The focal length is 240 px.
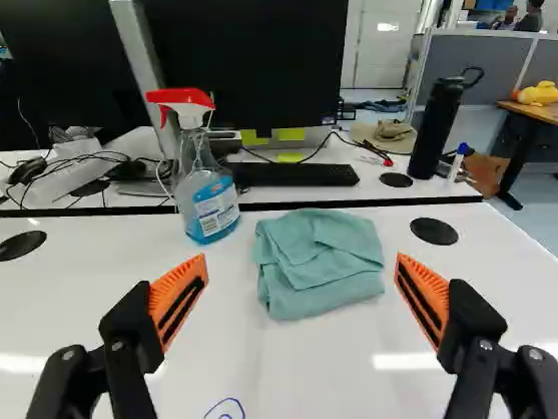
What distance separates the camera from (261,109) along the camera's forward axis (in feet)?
1.958

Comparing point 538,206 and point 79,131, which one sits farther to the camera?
point 538,206

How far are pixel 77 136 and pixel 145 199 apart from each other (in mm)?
342

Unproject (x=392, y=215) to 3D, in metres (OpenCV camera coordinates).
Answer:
(0.259, 0.012, 0.529)

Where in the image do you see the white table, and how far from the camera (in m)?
(320, 375), 0.276 m

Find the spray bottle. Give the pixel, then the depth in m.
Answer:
(207, 193), 0.431 m

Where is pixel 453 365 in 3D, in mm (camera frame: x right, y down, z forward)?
(83, 75, 107)

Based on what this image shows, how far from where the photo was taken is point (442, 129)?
57.1 centimetres

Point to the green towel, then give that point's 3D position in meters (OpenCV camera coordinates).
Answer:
[322, 277], at (0.069, 0.107, 0.377)

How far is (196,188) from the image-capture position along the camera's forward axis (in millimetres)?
421

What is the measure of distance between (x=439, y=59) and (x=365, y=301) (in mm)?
2021

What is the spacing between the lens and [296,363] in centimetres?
28.9

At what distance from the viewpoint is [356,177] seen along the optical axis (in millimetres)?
619

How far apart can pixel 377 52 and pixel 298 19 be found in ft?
18.956

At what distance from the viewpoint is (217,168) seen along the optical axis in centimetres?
44.1

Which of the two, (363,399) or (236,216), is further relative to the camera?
(236,216)

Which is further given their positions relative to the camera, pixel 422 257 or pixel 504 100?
pixel 504 100

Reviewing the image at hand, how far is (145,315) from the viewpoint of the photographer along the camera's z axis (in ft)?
0.387

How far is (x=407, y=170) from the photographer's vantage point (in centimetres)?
67.6

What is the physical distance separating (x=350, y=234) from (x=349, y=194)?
187 mm
